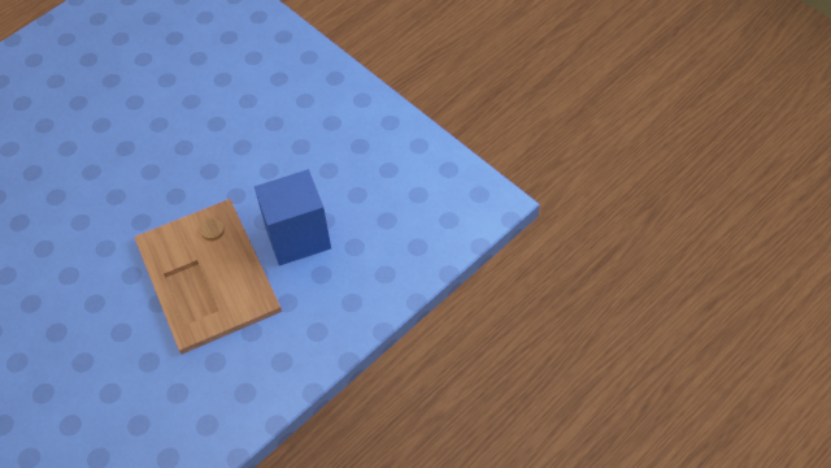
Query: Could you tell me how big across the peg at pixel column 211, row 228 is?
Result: 0.027m
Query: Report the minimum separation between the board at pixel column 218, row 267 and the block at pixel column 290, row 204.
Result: 0.018m
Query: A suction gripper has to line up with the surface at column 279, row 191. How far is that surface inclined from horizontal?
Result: 0 degrees
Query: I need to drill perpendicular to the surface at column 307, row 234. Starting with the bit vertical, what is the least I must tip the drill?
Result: 90 degrees
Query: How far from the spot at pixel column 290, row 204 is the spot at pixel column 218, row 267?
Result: 0.122m
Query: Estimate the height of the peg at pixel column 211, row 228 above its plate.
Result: 0.006m
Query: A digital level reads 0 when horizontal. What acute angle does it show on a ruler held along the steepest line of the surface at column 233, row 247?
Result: 0 degrees
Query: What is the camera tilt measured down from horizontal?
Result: 58 degrees
